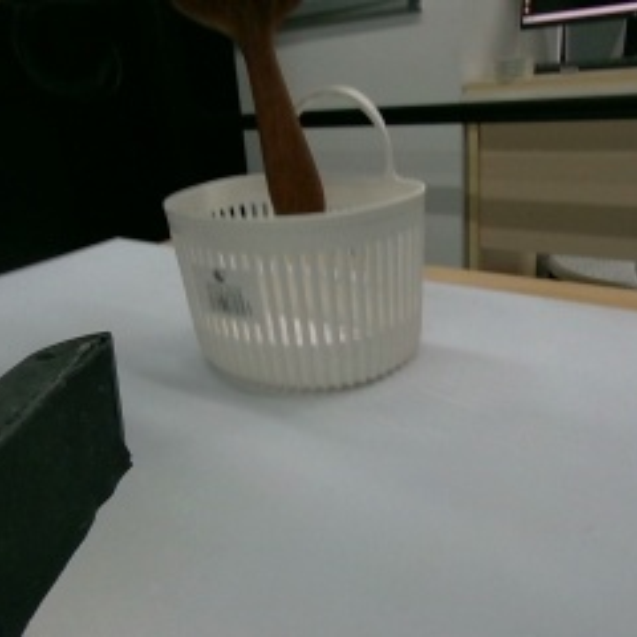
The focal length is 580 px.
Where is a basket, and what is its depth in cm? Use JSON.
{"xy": [301, 282], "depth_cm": 29.3}
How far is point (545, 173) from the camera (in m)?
1.38
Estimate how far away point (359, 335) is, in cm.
31.2
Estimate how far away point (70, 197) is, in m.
1.17
